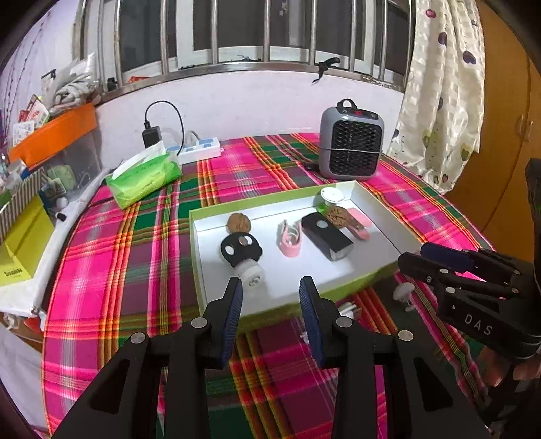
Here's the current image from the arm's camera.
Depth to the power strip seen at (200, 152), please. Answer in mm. 415 mm
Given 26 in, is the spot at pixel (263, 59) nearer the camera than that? yep
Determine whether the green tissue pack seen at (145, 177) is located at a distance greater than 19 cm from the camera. yep
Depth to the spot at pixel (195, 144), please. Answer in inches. 17.2 in
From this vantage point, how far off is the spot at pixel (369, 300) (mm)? 188 mm
